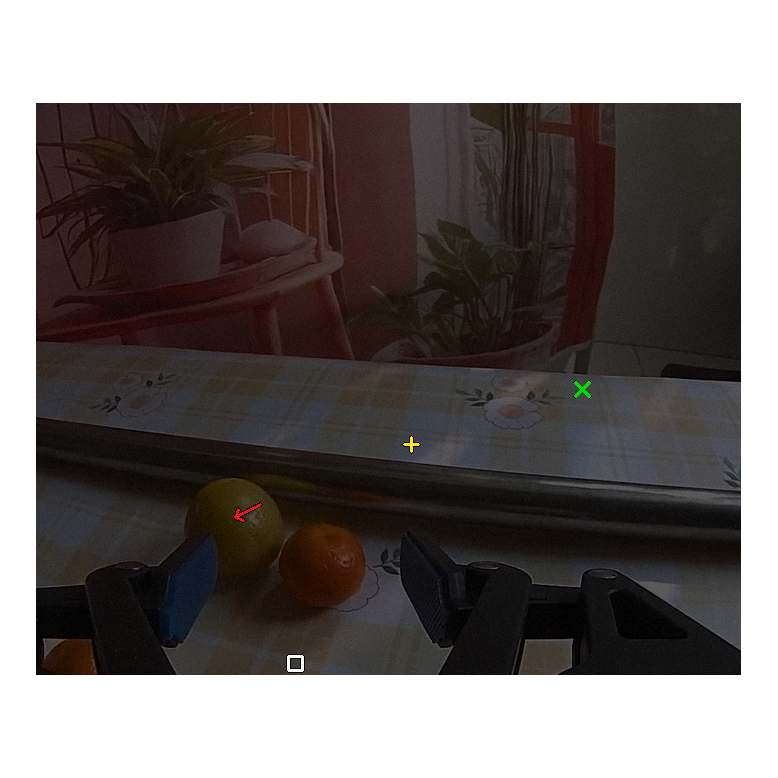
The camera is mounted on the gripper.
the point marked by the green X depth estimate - 36.7 centimetres
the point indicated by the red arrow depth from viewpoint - 22.5 centimetres
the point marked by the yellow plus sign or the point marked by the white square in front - The point marked by the white square
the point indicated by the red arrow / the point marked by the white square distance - 7.0 centimetres
